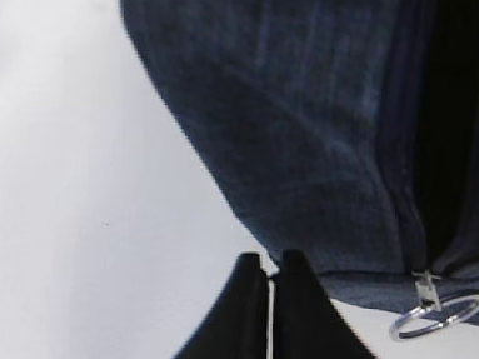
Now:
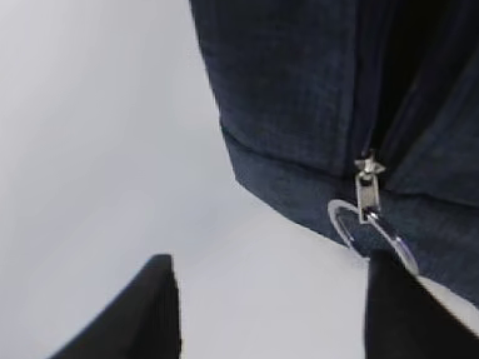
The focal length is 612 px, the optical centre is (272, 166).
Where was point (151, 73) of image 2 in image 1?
[192, 171]
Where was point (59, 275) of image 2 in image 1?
out of view
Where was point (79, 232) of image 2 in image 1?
[160, 343]
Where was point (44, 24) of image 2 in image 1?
[85, 148]
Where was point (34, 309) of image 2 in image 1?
out of view
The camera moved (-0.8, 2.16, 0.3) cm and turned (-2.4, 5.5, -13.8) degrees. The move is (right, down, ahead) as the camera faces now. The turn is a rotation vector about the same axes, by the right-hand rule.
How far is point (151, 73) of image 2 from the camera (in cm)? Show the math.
Match in image 1: (192, 171)
Lens distortion: small
With the camera's turn undone = (192, 171) rotated by (2.4, -5.5, 13.8) degrees = (136, 119)
Parallax in y = 119 - 73 = 46 px
Pixels from centre = 119 - 166 = -47 px
Depth = (focal length × move down - pixels from centre × move ahead) / parallax = (612 × 2.16 - (-47) × 0.3) / 46 = (1321.92 - (-14.1)) / 46 = 1336.02 / 46 = 29.0 cm
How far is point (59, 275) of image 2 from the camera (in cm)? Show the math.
Match in image 1: out of view, so can't triangulate
Depth by eye ≈ 25.9 cm
